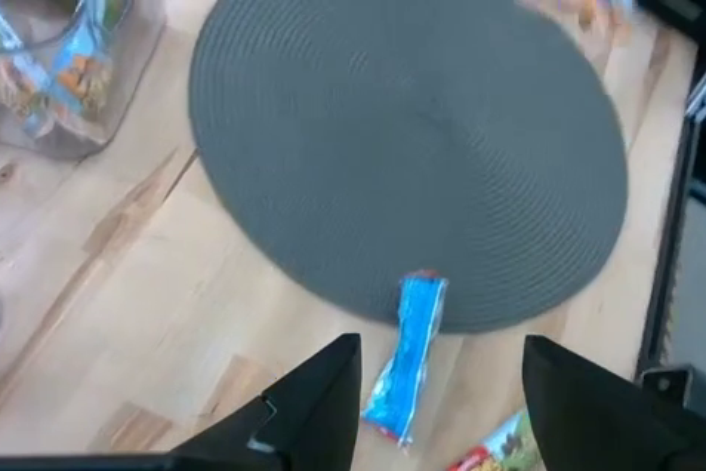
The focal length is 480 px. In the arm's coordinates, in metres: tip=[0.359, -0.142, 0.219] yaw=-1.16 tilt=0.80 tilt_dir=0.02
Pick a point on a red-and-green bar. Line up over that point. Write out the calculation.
Red-and-green bar: at (492, 467)
Spot straight below the gripper: (295, 420)
Offset right in the image ≈ 0.120 m
Offset up in the image ≈ -0.027 m
Image right, in the arm's axes = (cos(yaw), sin(yaw)) = (cos(-1.16), sin(-1.16)) = (0.399, -0.917)
Image up, in the arm's axes = (-sin(yaw), cos(yaw)) = (0.917, 0.399)
Move = offset right × image right + offset up × image up = 0.120 × (0.399, -0.917) + (-0.027) × (0.917, 0.399) = (0.023, -0.121) m
New position = tip + move = (0.359, -0.142) + (0.023, -0.121) = (0.382, -0.263) m
Length of the move = √(0.023² + (-0.121)²) = 0.123 m
Lined up already (within 0.02 m)? 0.123 ≥ 0.02, so no
